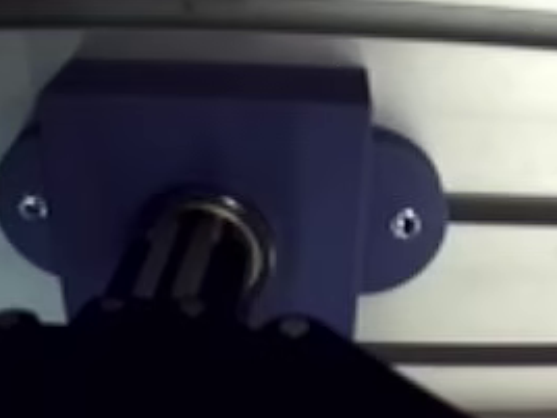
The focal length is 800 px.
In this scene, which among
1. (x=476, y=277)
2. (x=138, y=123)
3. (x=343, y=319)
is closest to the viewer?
(x=138, y=123)

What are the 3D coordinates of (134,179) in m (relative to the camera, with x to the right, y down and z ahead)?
(-0.033, -0.006, 0.179)

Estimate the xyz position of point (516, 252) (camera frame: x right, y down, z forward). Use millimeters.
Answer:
(65, 12, 213)

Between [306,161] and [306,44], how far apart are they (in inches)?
1.24

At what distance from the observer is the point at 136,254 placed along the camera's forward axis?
16.4cm

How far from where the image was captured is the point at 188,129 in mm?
174

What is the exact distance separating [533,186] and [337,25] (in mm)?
66

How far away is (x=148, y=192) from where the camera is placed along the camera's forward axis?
0.593 ft

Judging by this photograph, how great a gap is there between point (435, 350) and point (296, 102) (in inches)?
4.06

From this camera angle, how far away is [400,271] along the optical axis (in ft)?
0.671

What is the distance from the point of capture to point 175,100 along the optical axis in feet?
0.562

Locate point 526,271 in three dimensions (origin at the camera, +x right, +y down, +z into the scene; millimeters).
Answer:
(69, 18, 215)

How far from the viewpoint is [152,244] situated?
165 mm

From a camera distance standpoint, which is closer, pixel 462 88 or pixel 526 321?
pixel 462 88

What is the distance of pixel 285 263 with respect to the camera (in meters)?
0.187

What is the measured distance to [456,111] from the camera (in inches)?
7.65

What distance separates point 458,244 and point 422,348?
0.042 meters

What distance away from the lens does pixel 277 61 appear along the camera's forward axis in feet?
0.625

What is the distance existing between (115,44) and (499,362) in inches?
5.72

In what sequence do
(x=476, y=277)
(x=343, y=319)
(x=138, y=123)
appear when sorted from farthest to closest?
(x=476, y=277) → (x=343, y=319) → (x=138, y=123)

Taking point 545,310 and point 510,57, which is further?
point 545,310

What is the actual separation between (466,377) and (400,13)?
114 mm

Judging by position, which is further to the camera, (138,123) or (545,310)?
(545,310)
